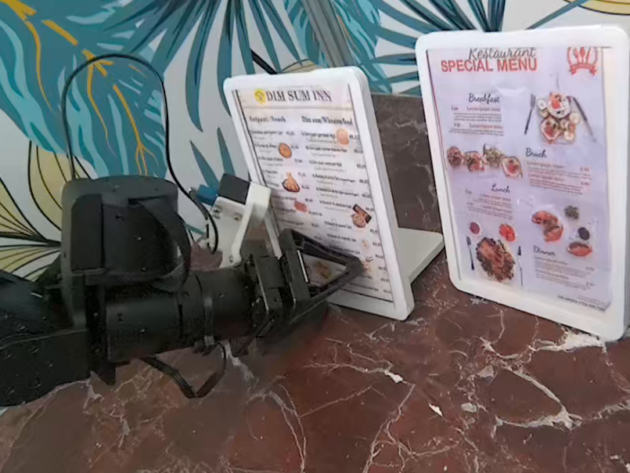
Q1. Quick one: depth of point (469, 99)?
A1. approx. 38.9cm

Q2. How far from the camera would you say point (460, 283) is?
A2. approx. 48.5cm

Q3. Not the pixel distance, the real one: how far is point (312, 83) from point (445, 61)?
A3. approx. 11.3cm

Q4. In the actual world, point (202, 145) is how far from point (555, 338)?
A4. approx. 60.3cm

